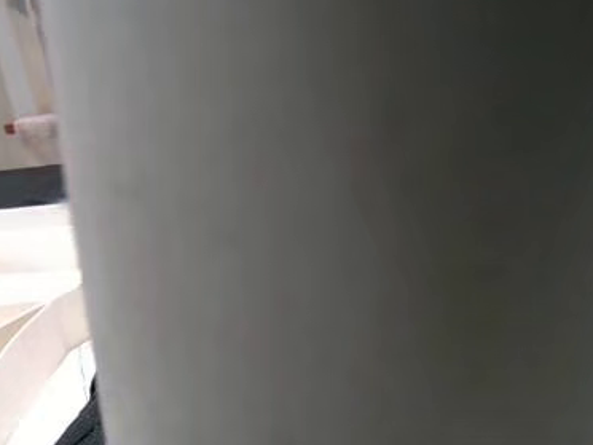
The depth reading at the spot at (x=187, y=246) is 47 mm.
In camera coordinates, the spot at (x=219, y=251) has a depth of 46 mm.
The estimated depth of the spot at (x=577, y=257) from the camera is 44 mm.
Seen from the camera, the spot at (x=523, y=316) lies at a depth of 45 mm.
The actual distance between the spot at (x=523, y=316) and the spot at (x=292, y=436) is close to 19 mm.
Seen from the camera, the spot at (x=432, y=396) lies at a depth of 47 mm.
